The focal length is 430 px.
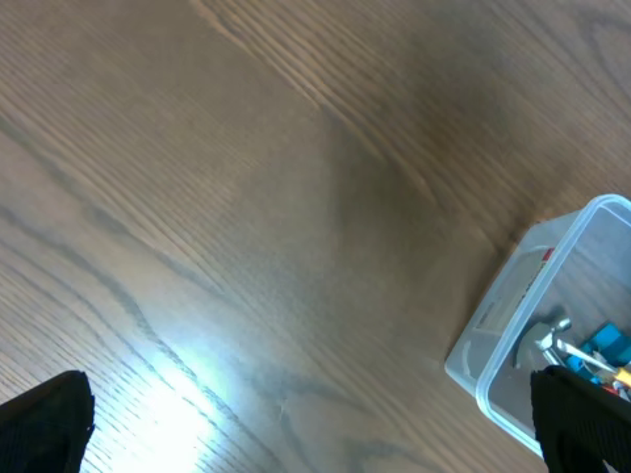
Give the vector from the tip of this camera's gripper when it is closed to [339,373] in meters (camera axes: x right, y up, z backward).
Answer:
(0.020, -0.085, -0.274)

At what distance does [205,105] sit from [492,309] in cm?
30.3

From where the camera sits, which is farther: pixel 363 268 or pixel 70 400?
pixel 363 268

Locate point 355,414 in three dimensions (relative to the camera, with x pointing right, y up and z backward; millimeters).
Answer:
(35, -154, -367)

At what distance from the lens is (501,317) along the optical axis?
312 millimetres

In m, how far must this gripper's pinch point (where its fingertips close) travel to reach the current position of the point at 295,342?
0.281

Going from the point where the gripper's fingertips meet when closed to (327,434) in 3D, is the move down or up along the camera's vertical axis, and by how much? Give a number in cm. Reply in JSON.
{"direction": "down", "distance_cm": 13.5}

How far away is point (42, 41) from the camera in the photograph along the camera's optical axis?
379mm

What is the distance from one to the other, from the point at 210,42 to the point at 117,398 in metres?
0.321

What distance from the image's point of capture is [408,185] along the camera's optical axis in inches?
15.40

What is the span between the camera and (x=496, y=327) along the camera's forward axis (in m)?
0.310

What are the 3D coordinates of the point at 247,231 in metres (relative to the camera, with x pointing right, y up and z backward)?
(-0.059, 0.004, -0.376)

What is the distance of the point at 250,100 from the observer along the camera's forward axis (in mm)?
388

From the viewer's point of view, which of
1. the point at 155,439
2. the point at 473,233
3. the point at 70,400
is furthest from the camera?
the point at 473,233

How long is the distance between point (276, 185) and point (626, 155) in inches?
13.59

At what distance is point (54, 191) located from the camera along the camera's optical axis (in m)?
0.367

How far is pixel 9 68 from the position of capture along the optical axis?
37.5 centimetres

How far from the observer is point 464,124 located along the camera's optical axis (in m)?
0.402

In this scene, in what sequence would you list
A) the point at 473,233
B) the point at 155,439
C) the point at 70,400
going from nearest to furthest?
the point at 70,400 → the point at 155,439 → the point at 473,233

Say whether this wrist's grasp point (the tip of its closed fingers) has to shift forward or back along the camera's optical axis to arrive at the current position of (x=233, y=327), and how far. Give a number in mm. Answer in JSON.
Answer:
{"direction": "forward", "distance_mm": 272}

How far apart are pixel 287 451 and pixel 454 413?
0.489ft

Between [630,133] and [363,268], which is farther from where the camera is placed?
[630,133]

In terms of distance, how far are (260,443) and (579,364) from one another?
290 millimetres

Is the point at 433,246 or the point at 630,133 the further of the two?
the point at 630,133

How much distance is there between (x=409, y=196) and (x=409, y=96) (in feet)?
0.315

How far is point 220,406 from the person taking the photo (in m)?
0.359

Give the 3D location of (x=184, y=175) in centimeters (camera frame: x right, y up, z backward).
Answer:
(-11.4, 5.4, -37.7)
